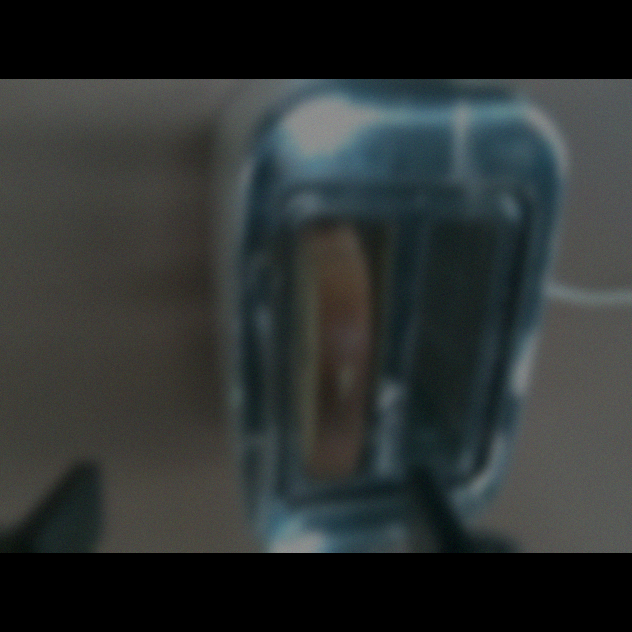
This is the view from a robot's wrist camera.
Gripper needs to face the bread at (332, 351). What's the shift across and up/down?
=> right by 2.5 cm, up by 3.0 cm
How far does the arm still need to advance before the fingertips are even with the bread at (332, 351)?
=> 4.1 cm
